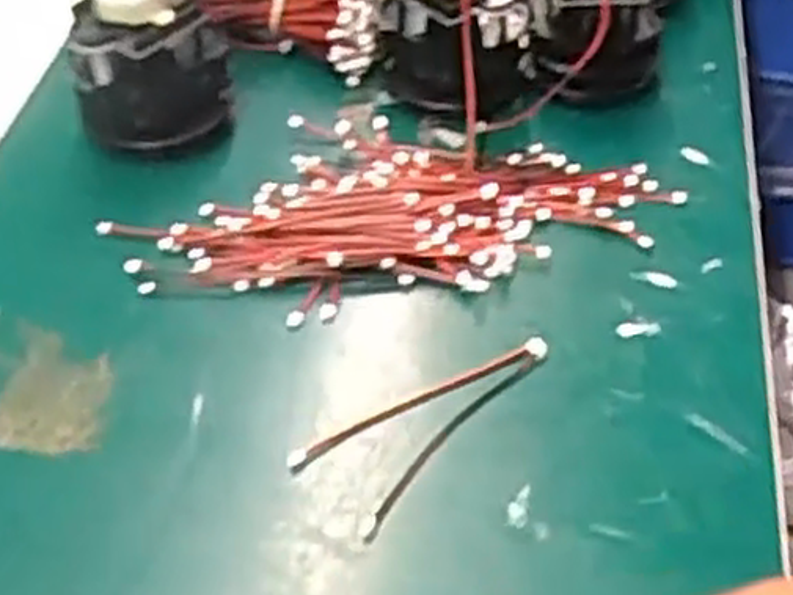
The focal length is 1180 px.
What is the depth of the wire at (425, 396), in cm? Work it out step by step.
Opposite edges: (287, 463), (547, 343)
True size ~ 10.6 cm
Size in the image = sqrt((547 - 287)**2 + (463 - 343)**2) = 286 px
Distance from the camera = focal length * true size / size in the image = 1180 * 10.6 / 286 = 43.7 cm
